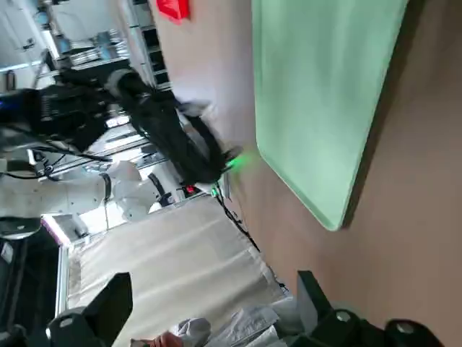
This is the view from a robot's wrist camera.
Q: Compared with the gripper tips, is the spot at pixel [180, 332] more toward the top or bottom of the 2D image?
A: Bottom.
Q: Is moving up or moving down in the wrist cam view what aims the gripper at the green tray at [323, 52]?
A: Up.
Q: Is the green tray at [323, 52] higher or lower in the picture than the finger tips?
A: Higher.
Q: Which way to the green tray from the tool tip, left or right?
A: Right.
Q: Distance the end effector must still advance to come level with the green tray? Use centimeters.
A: Approximately 21 cm.
